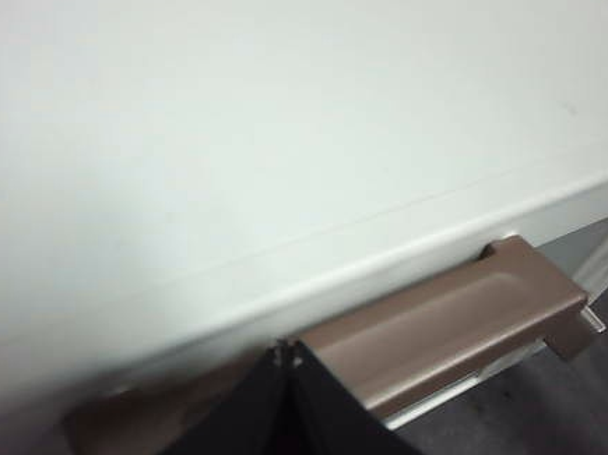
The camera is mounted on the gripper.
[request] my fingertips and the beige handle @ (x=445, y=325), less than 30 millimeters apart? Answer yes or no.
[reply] no
